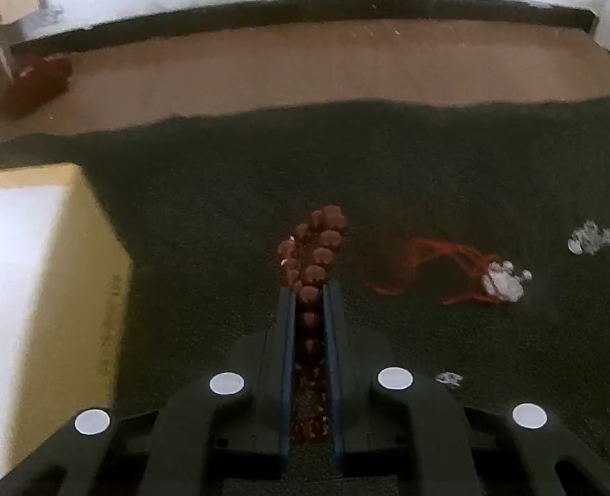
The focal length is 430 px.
Pixel <300, 69> has a depth from the camera of 126.0 centimeters.
The camera sees pixel <540, 348> at a depth of 27.3 centimeters.
From the viewpoint of this photo, pixel <451, 253> is 32.4 centimeters away.
Relative to the camera, pixel <57, 220> sits at a depth of 21.1 centimeters.
Looking through the camera, pixel <436, 100> is about 116.4 centimeters away.
